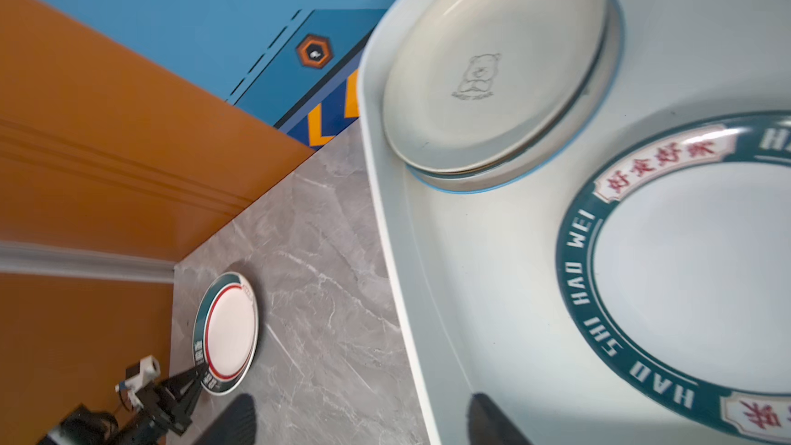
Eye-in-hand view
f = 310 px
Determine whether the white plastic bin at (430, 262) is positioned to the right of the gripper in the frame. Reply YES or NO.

YES.

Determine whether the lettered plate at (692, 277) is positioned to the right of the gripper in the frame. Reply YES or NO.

YES.

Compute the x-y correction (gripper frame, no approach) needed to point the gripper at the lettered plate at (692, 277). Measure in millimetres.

It's 234 millimetres right and 35 millimetres down.

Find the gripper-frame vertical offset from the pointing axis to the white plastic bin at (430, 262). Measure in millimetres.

The gripper should go 78 millimetres down.

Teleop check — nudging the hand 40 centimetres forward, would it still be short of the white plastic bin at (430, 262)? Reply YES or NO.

NO.

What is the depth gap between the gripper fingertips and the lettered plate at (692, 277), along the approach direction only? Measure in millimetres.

Around 115 millimetres forward.

